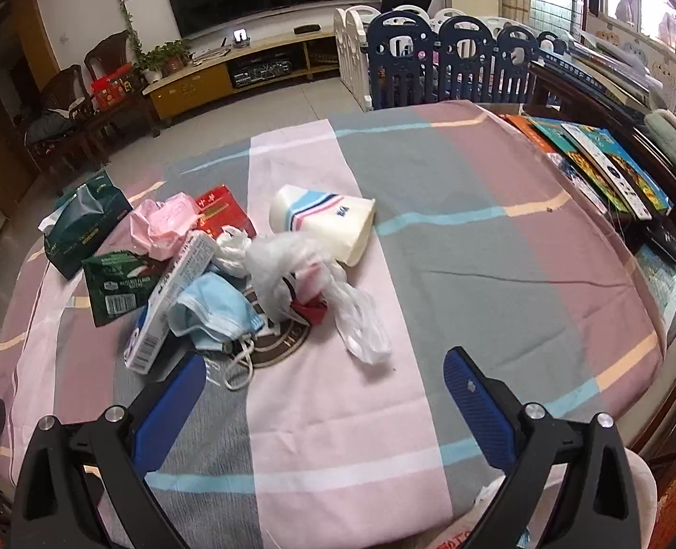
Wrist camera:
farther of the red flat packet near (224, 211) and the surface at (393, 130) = the surface at (393, 130)
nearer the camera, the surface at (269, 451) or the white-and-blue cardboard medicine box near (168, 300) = the surface at (269, 451)
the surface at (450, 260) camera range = 25 cm
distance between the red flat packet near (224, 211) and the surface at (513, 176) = 36 cm
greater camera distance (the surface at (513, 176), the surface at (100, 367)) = the surface at (513, 176)
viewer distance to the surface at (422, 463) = 16 cm
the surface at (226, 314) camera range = 22 cm
